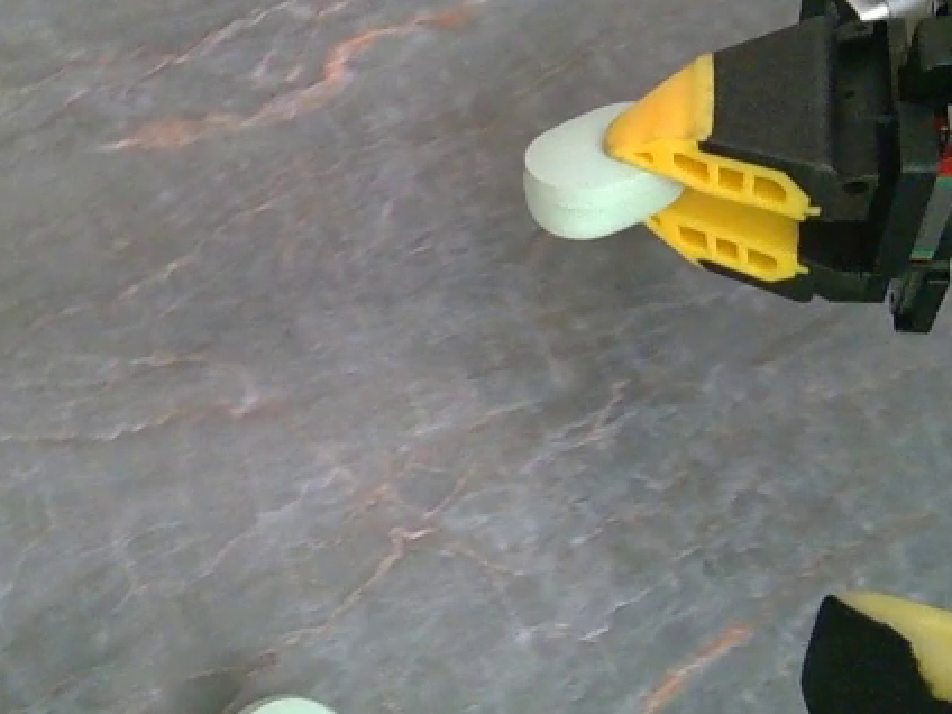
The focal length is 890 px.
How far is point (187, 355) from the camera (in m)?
0.292
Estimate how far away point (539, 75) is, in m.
0.377
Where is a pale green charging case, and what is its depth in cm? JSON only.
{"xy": [582, 185], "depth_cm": 28.7}
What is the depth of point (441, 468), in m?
0.305
